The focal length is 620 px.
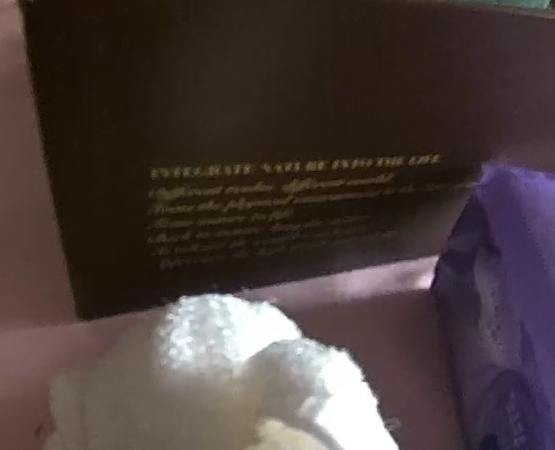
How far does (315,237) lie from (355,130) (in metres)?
0.043

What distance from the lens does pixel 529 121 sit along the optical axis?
0.159 metres

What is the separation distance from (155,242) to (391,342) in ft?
0.263

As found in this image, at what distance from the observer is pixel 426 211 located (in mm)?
184

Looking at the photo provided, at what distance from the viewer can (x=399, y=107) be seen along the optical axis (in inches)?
5.70

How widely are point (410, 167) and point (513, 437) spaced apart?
74 millimetres

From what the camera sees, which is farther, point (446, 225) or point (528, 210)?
point (446, 225)

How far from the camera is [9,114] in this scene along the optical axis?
0.828ft

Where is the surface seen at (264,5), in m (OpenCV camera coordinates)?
(-0.002, -0.043, 0.116)

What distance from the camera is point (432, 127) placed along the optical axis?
15.3 centimetres

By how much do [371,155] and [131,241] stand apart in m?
0.066

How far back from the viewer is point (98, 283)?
17.3 cm

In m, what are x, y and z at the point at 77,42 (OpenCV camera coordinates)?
(-0.038, -0.037, 0.115)

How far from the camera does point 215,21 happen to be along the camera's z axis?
117 mm

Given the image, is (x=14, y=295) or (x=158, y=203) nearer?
(x=158, y=203)

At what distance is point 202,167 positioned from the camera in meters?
0.147

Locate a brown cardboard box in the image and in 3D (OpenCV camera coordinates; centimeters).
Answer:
[373,117], at (2.3, -2.6, 14.6)

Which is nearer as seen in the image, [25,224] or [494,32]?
[494,32]
